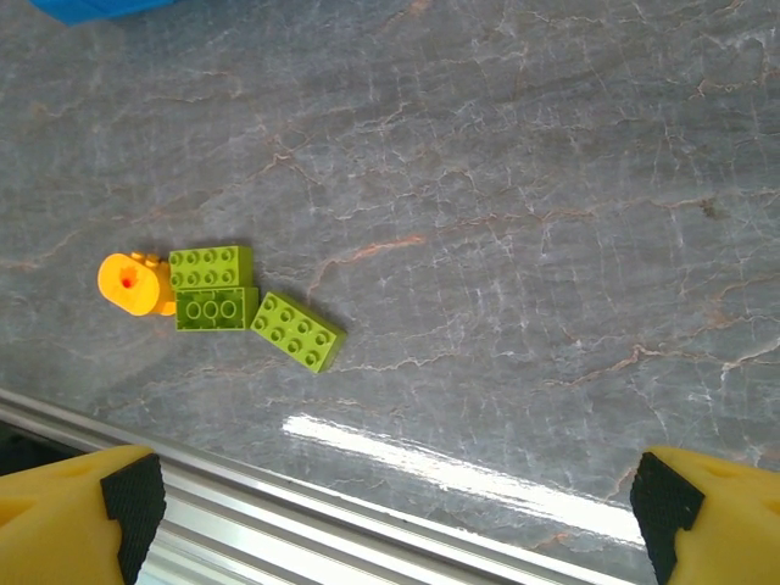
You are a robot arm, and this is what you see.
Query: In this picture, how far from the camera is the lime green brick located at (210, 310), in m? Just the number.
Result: 0.365
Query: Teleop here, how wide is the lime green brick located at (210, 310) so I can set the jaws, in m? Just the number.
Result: 0.032
